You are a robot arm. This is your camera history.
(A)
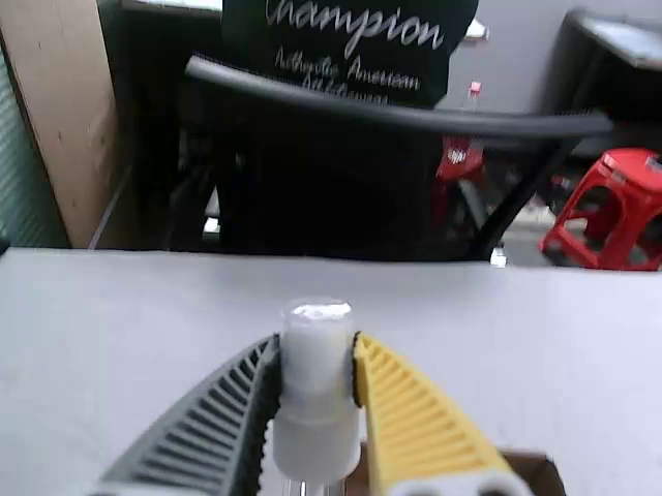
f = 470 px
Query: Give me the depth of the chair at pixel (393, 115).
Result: 502 mm
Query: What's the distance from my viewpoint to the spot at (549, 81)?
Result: 1933 mm
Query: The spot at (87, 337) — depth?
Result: 439 mm
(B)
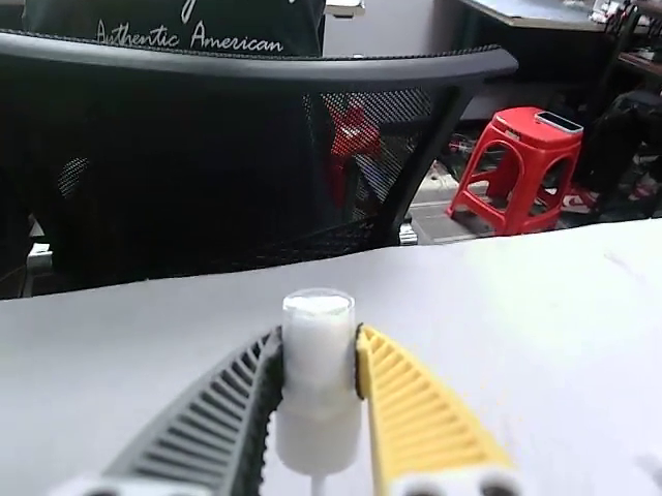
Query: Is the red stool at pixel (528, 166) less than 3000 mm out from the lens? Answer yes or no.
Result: yes
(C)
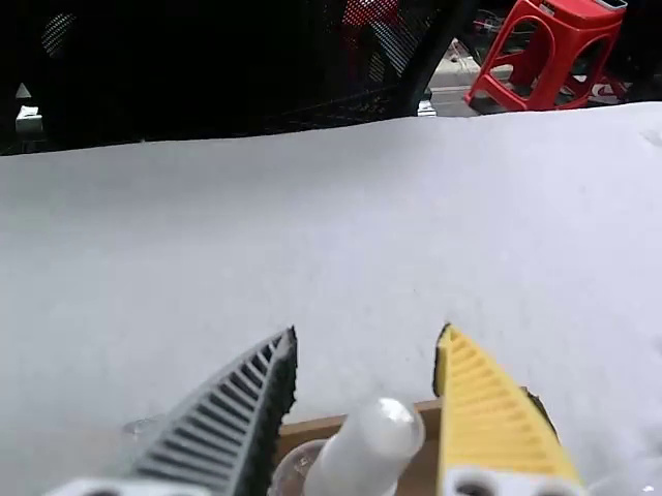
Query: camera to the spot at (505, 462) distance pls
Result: 81 mm
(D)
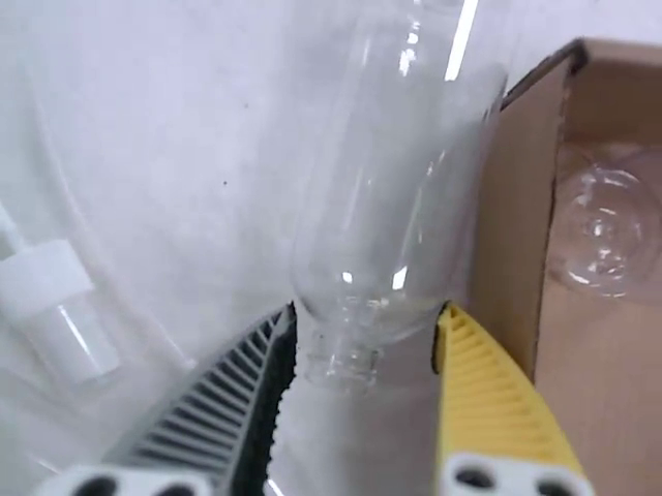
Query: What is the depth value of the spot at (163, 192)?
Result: 144 mm
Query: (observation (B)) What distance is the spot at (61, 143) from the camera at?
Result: 436 mm
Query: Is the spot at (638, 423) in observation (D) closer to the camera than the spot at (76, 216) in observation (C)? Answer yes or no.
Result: yes
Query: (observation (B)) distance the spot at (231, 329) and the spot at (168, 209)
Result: 209 mm
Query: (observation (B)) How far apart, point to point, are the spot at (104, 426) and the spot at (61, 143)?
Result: 275 mm
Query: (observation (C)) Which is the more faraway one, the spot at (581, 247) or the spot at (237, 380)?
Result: the spot at (581, 247)
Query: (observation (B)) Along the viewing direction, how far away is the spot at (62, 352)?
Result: 336 mm
